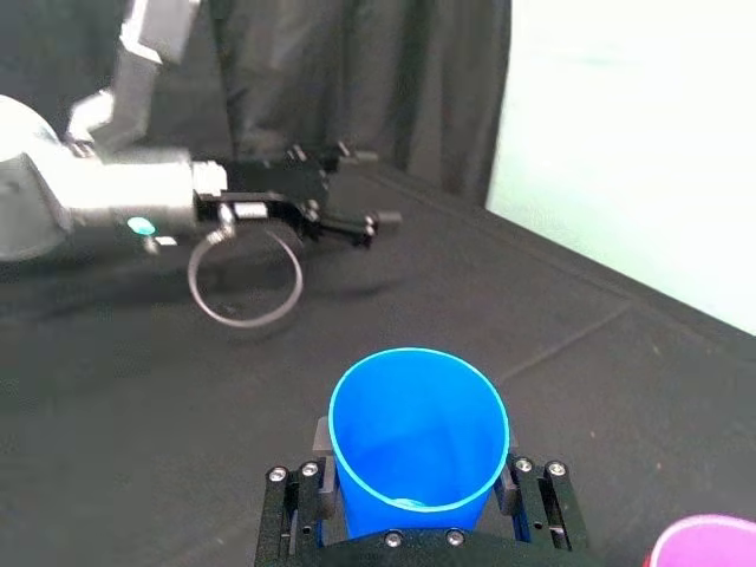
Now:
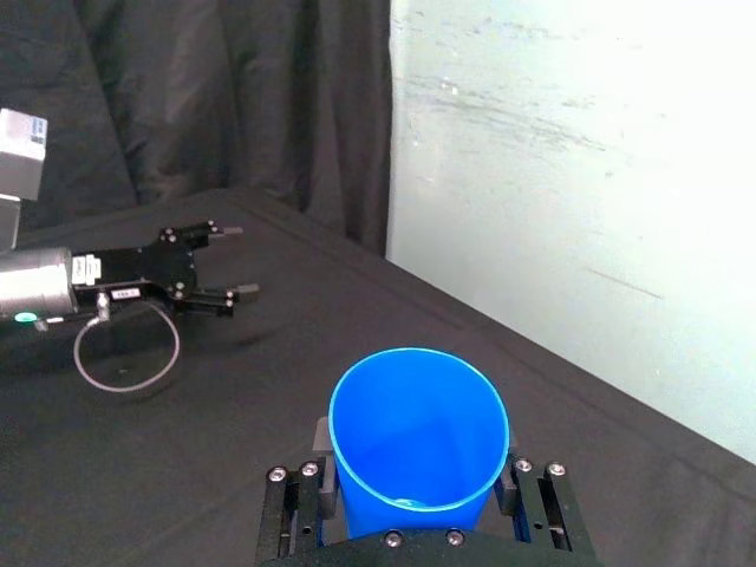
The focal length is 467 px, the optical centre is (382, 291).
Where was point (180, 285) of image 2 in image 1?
[313, 204]
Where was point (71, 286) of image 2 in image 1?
[195, 194]
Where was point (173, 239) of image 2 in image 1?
[302, 156]
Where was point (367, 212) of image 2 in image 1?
[467, 184]
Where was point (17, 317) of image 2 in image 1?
[132, 222]
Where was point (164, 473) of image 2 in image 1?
[289, 424]
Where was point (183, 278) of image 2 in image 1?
[317, 197]
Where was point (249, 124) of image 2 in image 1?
[354, 77]
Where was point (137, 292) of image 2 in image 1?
[263, 210]
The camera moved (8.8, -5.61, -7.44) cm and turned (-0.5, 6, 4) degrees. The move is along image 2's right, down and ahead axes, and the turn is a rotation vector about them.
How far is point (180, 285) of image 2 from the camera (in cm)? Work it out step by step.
In image 1: (313, 204)
Lens distortion: small
With the camera's turn undone = (313, 204) rotated by (0.5, -6, -4) degrees = (256, 205)
Disparity in y = 205 - 285 = -80 px
Pixels from centre = 205 - 291 = -86 px
Depth = (focal length * move down - pixels from centre * move ahead) / disparity = (467 * (-5.61) - (-86) * (-7.44)) / (-80) = (-2619.87 - 639.84) / (-80) = -3259.71 / (-80) = 40.7 cm
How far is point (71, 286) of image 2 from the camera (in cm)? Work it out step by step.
In image 1: (195, 194)
Lens distortion: small
With the camera's turn undone = (195, 194) rotated by (0.5, -6, -4) degrees = (128, 200)
Disparity in y = 200 - 286 = -86 px
Pixels from centre = 200 - 291 = -91 px
Depth = (focal length * move down - pixels from centre * move ahead) / disparity = (467 * (-5.61) - (-91) * (-7.44)) / (-86) = (-2619.87 - 677.04) / (-86) = -3296.91 / (-86) = 38.3 cm
